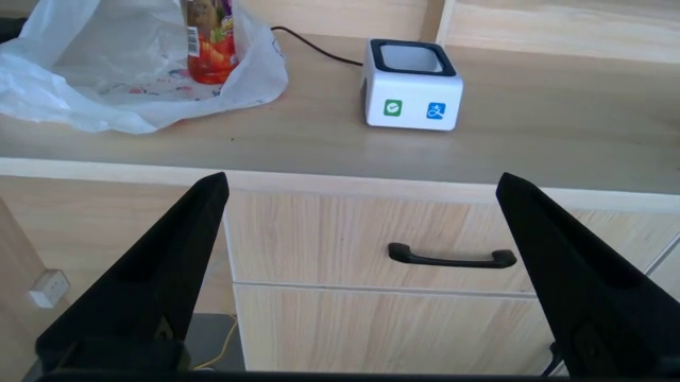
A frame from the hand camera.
farther of pixel (166, 295) and pixel (657, 181): pixel (657, 181)
the scanner seen at (412, 83)-pixel (181, 294) closer to camera: pixel (181, 294)
closest to lens, pixel (334, 142) or pixel (502, 106): pixel (334, 142)
estimated depth of pixel (421, 201): 13 inches
pixel (117, 316) depth value: 3 inches
